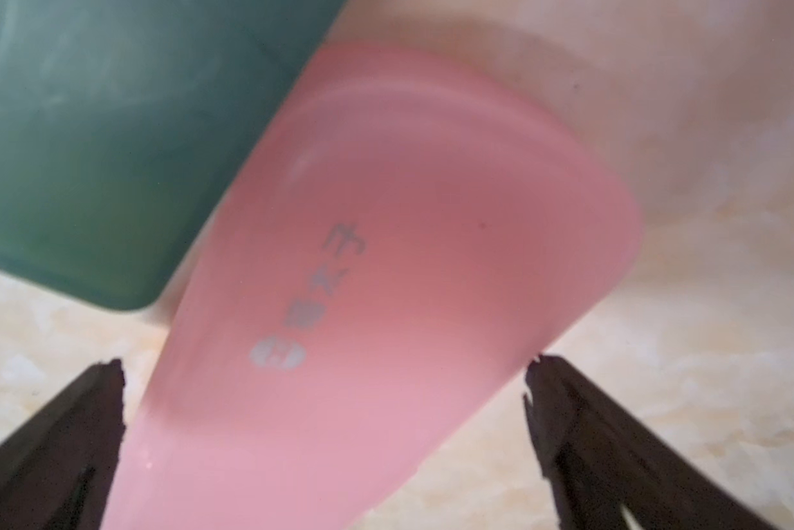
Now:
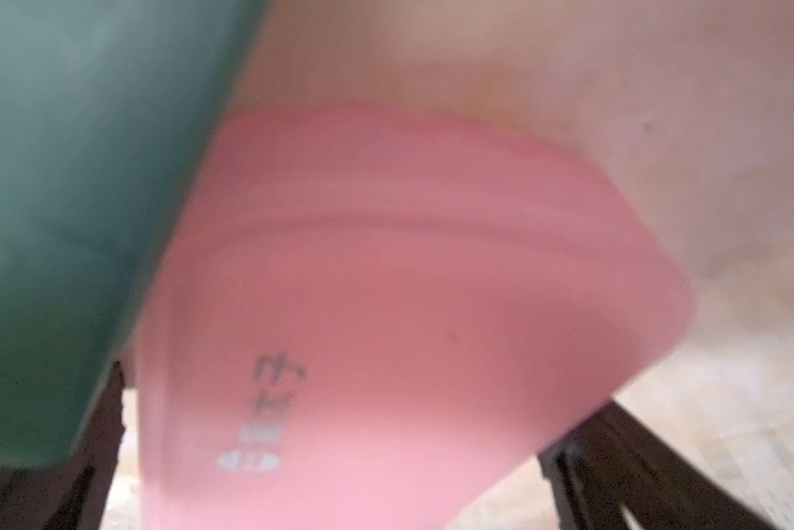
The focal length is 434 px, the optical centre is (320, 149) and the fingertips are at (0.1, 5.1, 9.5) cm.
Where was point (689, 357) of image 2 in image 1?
[608, 319]
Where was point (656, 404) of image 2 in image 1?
[591, 369]
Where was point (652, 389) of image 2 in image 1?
[579, 355]
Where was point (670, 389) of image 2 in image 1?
[596, 356]
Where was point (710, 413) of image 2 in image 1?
[627, 387]
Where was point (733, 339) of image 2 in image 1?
[640, 305]
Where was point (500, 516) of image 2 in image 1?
[434, 513]
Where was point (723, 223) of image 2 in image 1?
[632, 186]
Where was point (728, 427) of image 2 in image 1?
[641, 406]
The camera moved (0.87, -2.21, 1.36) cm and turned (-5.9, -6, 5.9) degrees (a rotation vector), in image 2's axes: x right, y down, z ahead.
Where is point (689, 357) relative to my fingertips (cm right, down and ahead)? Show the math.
In image 1: (608, 319)
Lens distortion: small
Corrected for the turn = (608, 319) rotated by (5.9, 6, -5.9) degrees = (683, 247)
Parallax in y = 247 − 357 = -110 px
Pixels from centre = 247 − 149 = 98 px
Depth = (focal length × move down − pixels from centre × move ahead) / parallax = (434 × (-2.21) − 98 × 1.36) / (-110) = (-959.14 − 133.28) / (-110) = -1092.42 / (-110) = 9.9 cm
Right of the camera ≈ 8.4 cm
Down from the camera ≈ 4.4 cm
From the fingertips = (right, down, depth) − fingertips = (8.4, 4.4, 9.9) − (0.1, 5.1, 9.5) = (8.3, -0.7, 0.4) cm
Between the fingers? no
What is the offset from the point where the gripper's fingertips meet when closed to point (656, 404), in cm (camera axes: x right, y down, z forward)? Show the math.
In image 1: (591, 369)
Lens distortion: small
Corrected for the turn = (591, 369) rotated by (5.9, 6, -5.9) degrees = (665, 298)
Parallax in y = 298 − 404 = -106 px
Pixels from centre = 298 − 149 = 149 px
Depth = (focal length × move down − pixels from centre × move ahead) / parallax = (434 × (-2.21) − 149 × 1.36) / (-106) = (-959.14 − 202.64) / (-106) = -1161.78 / (-106) = 11.0 cm
Right of the camera ≈ 8.5 cm
Down from the camera ≈ 6.1 cm
From the fingertips = (right, down, depth) − fingertips = (8.5, 6.1, 11.0) − (0.1, 5.1, 9.5) = (8.4, 1.0, 1.5) cm
Between the fingers? no
